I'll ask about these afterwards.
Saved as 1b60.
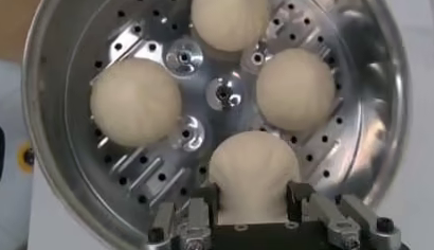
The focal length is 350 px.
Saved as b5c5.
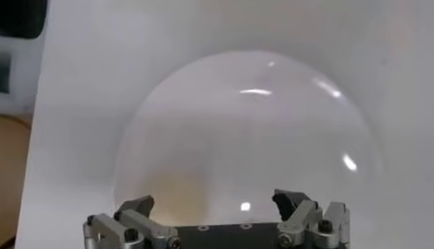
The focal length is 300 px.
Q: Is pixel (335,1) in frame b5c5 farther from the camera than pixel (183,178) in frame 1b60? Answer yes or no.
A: yes
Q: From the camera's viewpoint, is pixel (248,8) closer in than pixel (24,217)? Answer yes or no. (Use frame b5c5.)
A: no
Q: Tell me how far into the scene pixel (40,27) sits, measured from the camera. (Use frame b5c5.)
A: 82.4 cm
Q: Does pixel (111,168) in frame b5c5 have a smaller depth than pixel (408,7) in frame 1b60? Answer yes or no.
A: yes
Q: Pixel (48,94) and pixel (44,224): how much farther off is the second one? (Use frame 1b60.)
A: 15.7 cm
